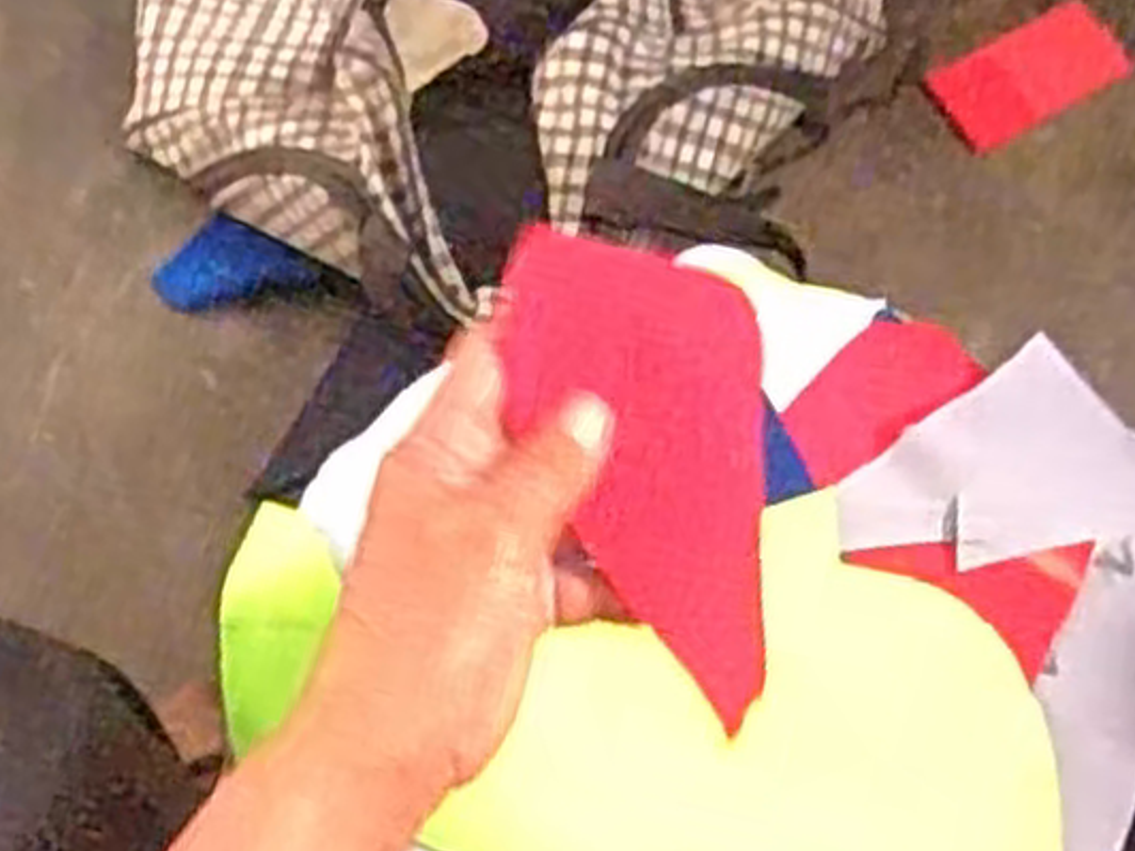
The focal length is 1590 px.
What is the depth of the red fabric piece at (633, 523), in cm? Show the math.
Edges: (733, 285), (730, 736)
Actual span ≈ 13.2 cm
Apparent span = √((733 − 730)² + (736 − 285)²) = 451 px
Distance from the camera = focal length × actual span / apparent span = 1590 × 13.2 / 451 = 46.5 cm
